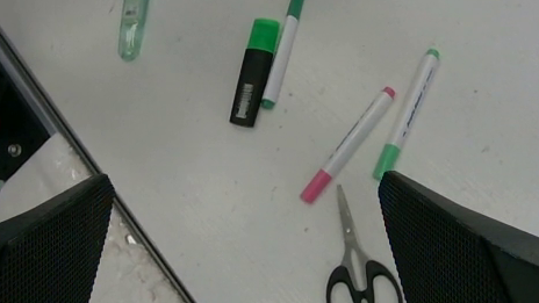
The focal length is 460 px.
Measured from the fingertips, the pale green marker located at (428, 69) is 293 mm away.
The pink marker located at (375, 110) sits 270 mm from the gripper's fingertips.
The lateral shift required before the jaws line up with the scissors blade located at (347, 223) is 83 mm to the right.
